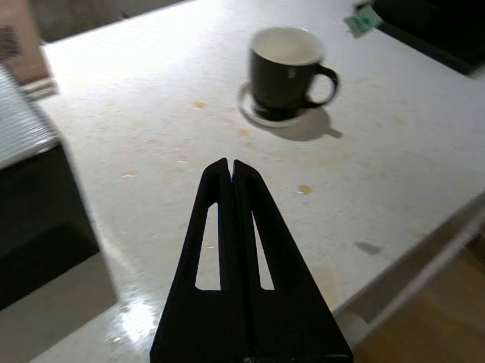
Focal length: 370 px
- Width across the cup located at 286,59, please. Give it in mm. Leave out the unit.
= 102
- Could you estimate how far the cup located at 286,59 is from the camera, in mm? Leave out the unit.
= 466
